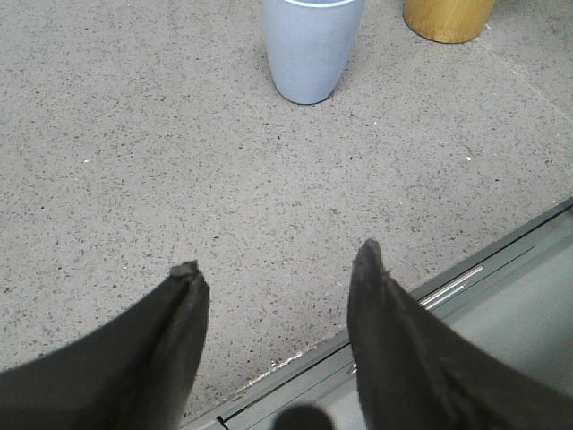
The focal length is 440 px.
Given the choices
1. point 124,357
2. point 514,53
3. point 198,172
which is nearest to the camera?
point 124,357

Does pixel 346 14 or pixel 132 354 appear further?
pixel 346 14

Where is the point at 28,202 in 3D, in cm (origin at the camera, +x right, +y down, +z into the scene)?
(-19.1, 0.6, 32.6)

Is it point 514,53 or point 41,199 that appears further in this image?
point 514,53

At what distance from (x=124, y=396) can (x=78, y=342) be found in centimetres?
1.5

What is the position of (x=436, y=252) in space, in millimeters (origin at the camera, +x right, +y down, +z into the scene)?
(107, 41, 317)

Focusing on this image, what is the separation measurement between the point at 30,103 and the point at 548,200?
0.431 meters

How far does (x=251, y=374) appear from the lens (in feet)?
0.881

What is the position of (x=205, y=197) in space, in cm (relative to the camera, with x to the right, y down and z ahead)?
(-6.2, 0.2, 33.4)

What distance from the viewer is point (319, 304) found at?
0.293 m

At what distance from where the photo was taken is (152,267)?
30.3 centimetres

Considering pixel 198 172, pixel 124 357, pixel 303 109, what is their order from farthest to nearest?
pixel 303 109 → pixel 198 172 → pixel 124 357

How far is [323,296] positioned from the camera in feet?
0.971

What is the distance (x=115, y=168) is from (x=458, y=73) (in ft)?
1.045

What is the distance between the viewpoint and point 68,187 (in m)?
0.335

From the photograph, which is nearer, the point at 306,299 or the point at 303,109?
the point at 306,299

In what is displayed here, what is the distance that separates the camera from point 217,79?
0.402 m

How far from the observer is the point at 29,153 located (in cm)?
35.0

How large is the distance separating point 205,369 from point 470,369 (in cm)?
22.7

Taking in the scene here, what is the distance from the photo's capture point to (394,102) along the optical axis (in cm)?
39.4

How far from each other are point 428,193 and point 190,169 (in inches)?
7.39

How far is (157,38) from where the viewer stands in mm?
428

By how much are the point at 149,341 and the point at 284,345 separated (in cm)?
21.3
